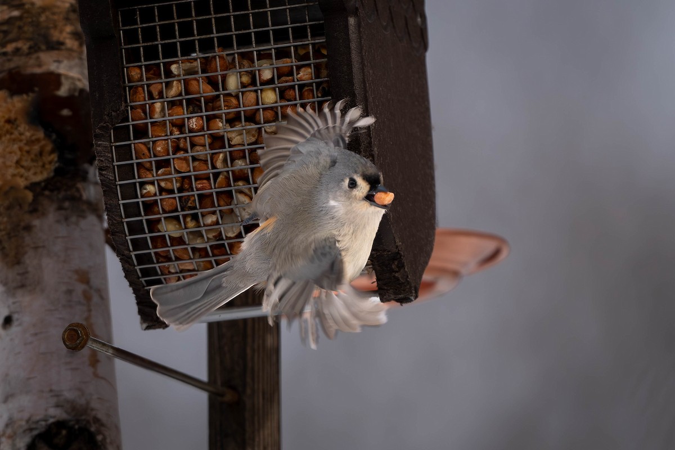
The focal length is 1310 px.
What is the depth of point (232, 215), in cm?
76.5
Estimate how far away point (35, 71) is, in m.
0.850
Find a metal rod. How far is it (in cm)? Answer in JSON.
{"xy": [85, 339], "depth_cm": 68.6}
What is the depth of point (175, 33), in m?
0.761
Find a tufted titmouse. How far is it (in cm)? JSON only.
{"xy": [300, 232], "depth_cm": 69.2}
